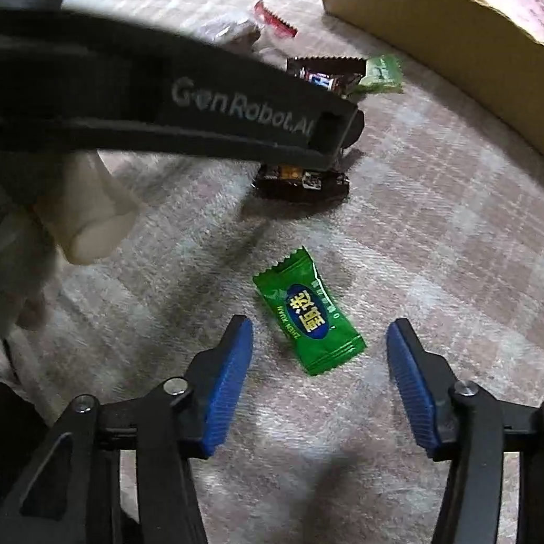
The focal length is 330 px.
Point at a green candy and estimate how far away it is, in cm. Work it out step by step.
Position in the image: (292, 290)
Edge pixels: (278, 263), (340, 364)
Size in the image = sqrt((340 - 278)**2 + (364 - 263)**2) = 119 px
Real size ~ 4.6 cm
Depth = focal length * real size / size in the image = 330 * 4.6 / 119 = 12.8 cm
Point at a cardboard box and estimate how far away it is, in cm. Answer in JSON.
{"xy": [500, 69], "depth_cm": 12.1}
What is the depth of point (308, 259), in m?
0.127
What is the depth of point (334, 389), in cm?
11.7
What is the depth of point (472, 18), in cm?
10.9
